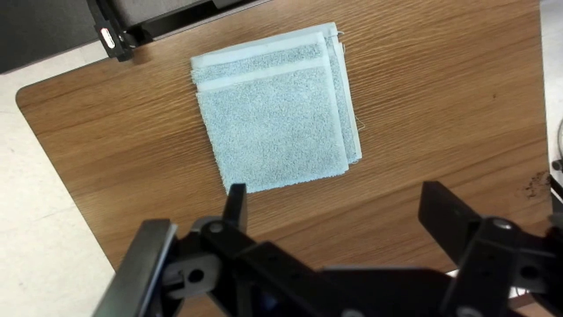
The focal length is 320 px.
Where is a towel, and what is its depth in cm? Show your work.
Pixel: (272, 119)
Opposite edges: (261, 39), (296, 183)
Span in pixels = √((296 - 261)² + (183 - 39)²) = 148 px
True span ≈ 17.0 cm
Distance from the camera = focal length · true span / span in pixels = 320 · 17.0 / 148 = 36.8 cm
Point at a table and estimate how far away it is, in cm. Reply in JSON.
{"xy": [448, 114], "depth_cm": 40.7}
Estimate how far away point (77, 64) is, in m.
0.360
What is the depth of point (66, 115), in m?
0.372
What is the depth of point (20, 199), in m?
0.406
